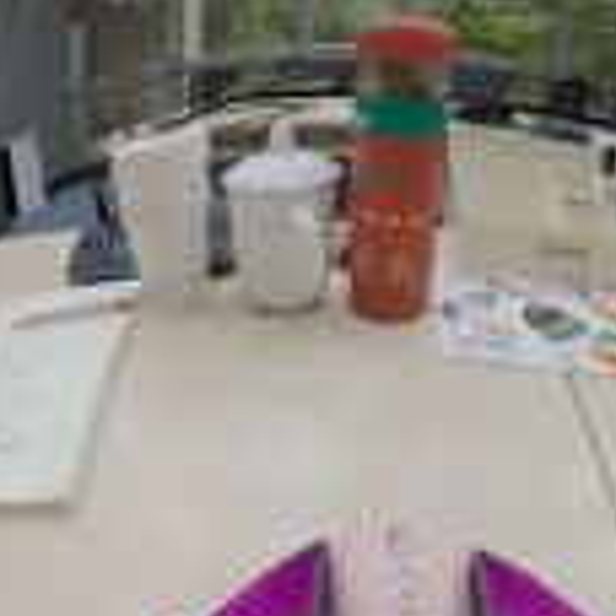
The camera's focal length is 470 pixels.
Guess how far the surface at (x=137, y=78) is from the lens.
Options: 111 cm | 456 cm | 285 cm | 177 cm
456 cm
please estimate depth for the surface at (x=62, y=148)
Options: 449 cm | 681 cm
449 cm
Let me check the distance from the surface at (x=559, y=316) to the surface at (x=197, y=472).
Options: 31 cm | 21 cm
31 cm
how far away is the surface at (x=256, y=570) from the camera in this shot
Options: 70 cm | 135 cm | 36 cm | 19 cm
19 cm
